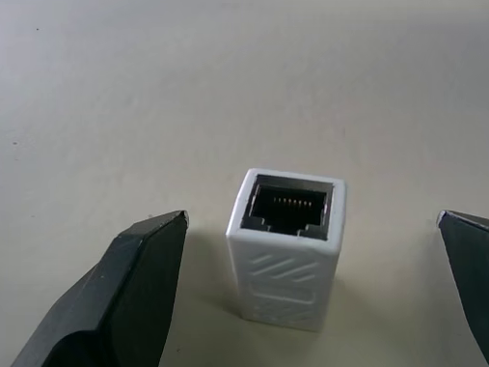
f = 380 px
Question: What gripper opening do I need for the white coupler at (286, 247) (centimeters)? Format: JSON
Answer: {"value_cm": 2.2}

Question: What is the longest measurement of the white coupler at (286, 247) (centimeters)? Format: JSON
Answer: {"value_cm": 3.7}

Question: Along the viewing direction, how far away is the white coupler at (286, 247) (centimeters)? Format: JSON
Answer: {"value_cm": 7.6}

